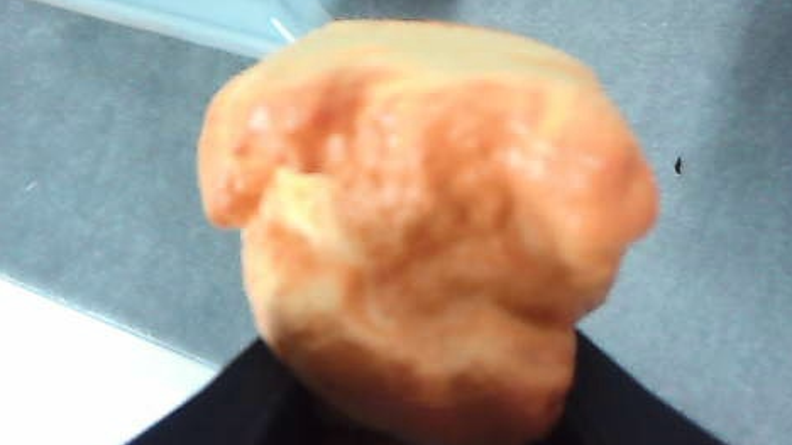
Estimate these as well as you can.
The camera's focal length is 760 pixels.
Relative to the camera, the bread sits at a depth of seven centimetres.
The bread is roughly five centimetres across.
